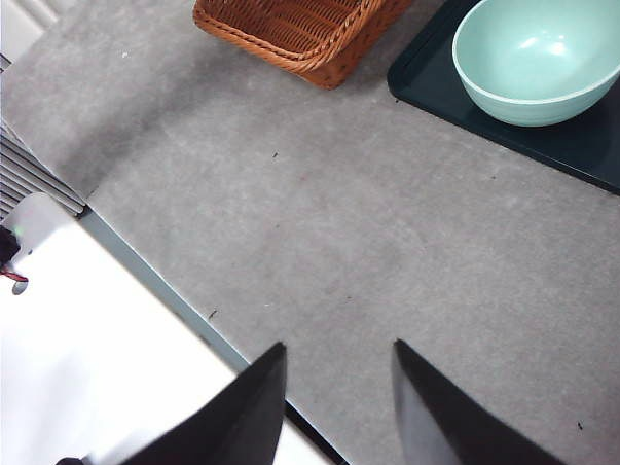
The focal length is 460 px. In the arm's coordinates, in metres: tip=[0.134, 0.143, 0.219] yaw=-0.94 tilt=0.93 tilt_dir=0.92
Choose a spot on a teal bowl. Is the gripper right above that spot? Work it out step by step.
Teal bowl: at (536, 61)
Spot straight below the gripper: (449, 441)
Offset right in the picture ≈ 0.102 m
Offset up in the picture ≈ 0.284 m
Picture right, in the arm's axes = (cos(yaw), sin(yaw)) = (cos(-0.94), sin(-0.94)) = (0.590, -0.808)
Picture up, in the arm's axes = (-sin(yaw), cos(yaw)) = (0.808, 0.590)
Move = offset right × picture right + offset up × picture up = 0.102 × (0.590, -0.808) + 0.284 × (0.808, 0.590) = (0.290, 0.085) m
New position = tip + move = (0.134, 0.143) + (0.290, 0.085) = (0.424, 0.228) m
Length of the move = √(0.290² + 0.085²) = 0.302 m
Lined up (within 0.02 m)? 0.302 ≥ 0.02, so no
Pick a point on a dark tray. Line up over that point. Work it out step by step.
Dark tray: at (607, 146)
Spot straight below the gripper: (449, 441)
Offset right in the picture ≈ 0.133 m
Offset up in the picture ≈ 0.193 m
Picture right, in the arm's axes = (cos(yaw), sin(yaw)) = (cos(-0.94), sin(-0.94)) = (0.590, -0.808)
Picture up, in the arm's axes = (-sin(yaw), cos(yaw)) = (0.808, 0.590)
Move = offset right × picture right + offset up × picture up = 0.133 × (0.590, -0.808) + 0.193 × (0.808, 0.590) = (0.234, 0.006) m
New position = tip + move = (0.134, 0.143) + (0.234, 0.006) = (0.368, 0.149) m
Length of the move = √(0.234² + 0.006²) = 0.234 m
Lined up already (within 0.02 m)? 0.234 ≥ 0.02, so no
